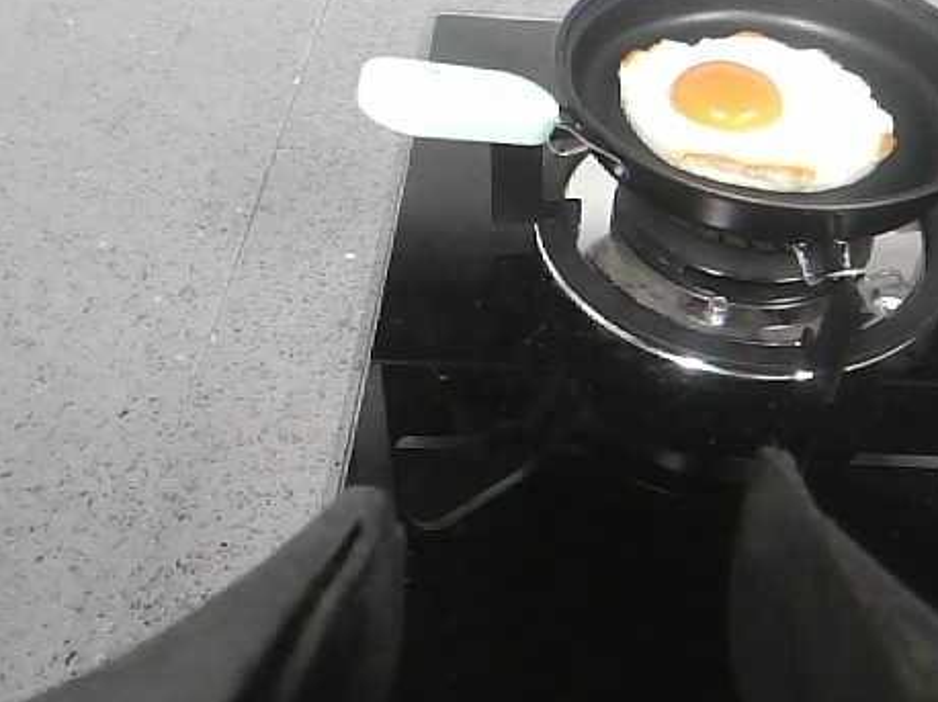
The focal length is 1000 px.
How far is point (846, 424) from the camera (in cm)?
36.6
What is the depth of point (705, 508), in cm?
33.7
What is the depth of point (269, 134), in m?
0.47
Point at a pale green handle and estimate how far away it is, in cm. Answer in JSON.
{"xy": [416, 97], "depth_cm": 29.3}
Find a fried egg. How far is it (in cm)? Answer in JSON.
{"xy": [748, 111], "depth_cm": 36.8}
